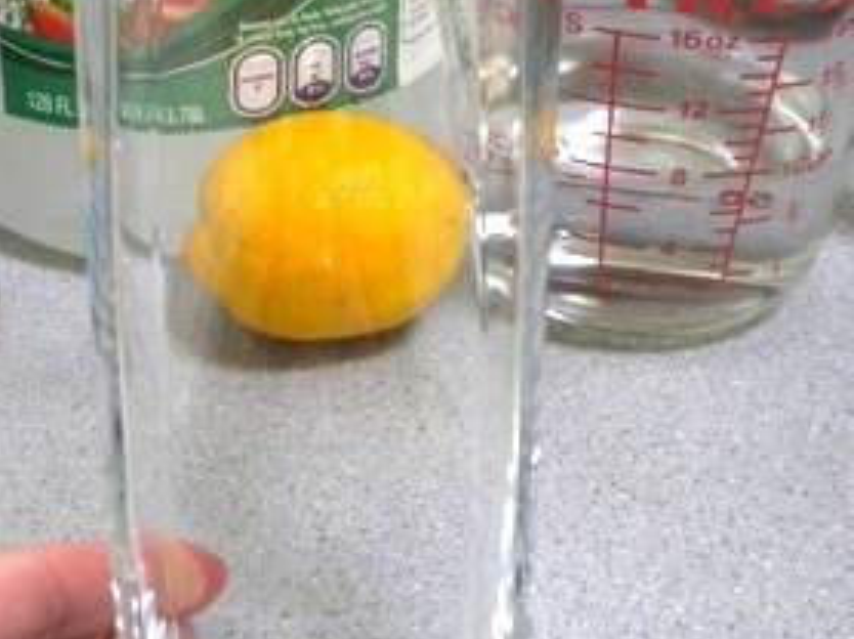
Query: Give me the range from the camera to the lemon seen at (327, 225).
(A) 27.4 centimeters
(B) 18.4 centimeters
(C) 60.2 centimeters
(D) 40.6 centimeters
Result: C
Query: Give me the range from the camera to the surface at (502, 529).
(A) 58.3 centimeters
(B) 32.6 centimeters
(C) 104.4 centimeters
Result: A
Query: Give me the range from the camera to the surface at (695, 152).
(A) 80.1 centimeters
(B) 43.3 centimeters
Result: A
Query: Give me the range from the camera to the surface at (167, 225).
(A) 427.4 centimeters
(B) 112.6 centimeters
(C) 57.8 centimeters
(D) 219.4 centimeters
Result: C
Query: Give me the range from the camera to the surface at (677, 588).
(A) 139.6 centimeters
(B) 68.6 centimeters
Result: B
